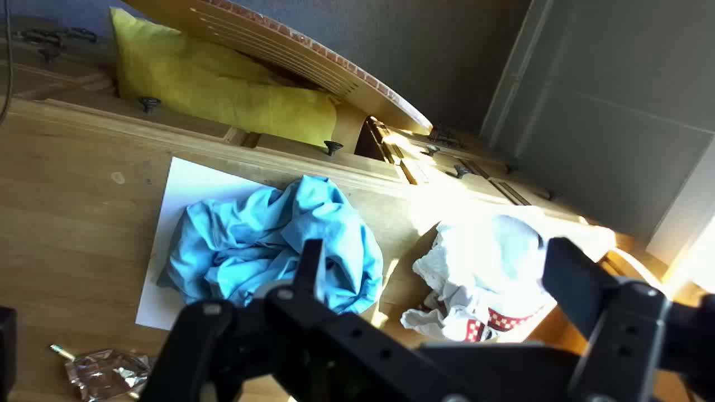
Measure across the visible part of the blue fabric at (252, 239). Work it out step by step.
True size ≈ 25.4 cm
Endpoints: (174, 234), (379, 248)
Size in pixels = sqrt((379 - 174)^2 + (248 - 234)^2) = 205 px
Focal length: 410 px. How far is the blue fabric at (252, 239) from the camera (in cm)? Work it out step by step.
Depth = focal length * true size / size in pixels = 410 * 25.4 / 205 = 50.8 cm
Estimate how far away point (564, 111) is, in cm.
98.2
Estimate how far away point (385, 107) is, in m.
0.541
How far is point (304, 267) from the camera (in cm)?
13.2
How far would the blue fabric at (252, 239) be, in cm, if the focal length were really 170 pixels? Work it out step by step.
Depth = focal length * true size / size in pixels = 170 * 25.4 / 205 = 21.1 cm
